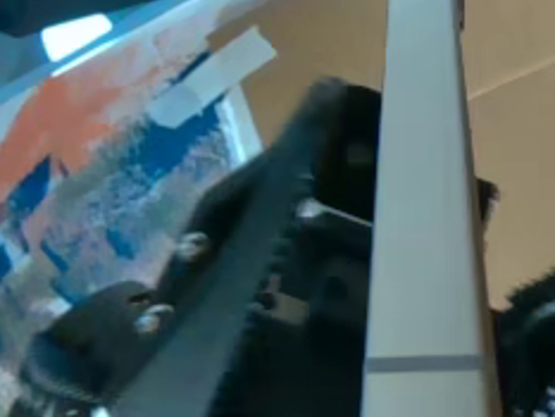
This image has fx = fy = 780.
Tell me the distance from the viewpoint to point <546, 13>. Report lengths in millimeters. 757 mm.
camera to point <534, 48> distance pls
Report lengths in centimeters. 76.2 cm.
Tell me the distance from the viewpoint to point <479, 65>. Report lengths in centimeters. 79.2 cm.
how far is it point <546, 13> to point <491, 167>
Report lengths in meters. 0.166 m.
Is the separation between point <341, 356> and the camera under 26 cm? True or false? True.
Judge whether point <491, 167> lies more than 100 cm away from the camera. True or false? False.
